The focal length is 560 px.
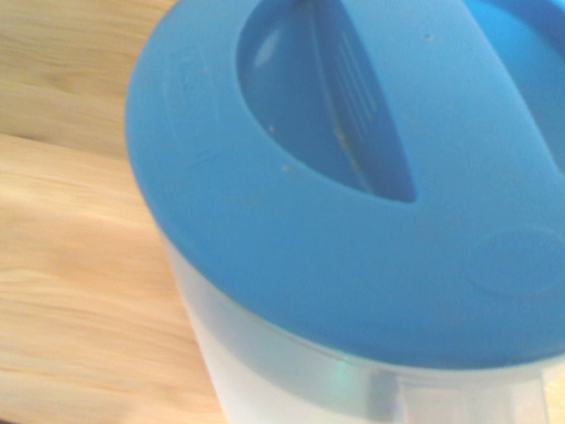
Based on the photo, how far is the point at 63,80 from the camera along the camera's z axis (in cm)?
49.4

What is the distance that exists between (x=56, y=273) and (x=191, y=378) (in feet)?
0.431

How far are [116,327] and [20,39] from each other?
29.1 centimetres

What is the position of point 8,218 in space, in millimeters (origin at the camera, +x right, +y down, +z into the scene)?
(-213, 5, 442)

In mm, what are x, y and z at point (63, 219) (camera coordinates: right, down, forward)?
(-170, 6, 440)

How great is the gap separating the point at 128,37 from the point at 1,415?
0.323 m

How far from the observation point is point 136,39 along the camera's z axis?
0.506 metres

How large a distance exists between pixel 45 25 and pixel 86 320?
284 millimetres

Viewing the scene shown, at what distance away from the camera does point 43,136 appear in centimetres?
47.1

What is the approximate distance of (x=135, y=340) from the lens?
1.317 ft

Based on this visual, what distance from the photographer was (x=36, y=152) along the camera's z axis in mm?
465

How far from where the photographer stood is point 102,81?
49.0 centimetres

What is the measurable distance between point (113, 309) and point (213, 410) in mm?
103

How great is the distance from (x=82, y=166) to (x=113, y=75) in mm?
90

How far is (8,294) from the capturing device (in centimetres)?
41.8

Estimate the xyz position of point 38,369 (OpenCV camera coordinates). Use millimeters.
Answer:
(-170, 110, 396)

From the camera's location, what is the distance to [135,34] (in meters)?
0.508

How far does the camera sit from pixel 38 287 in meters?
0.419
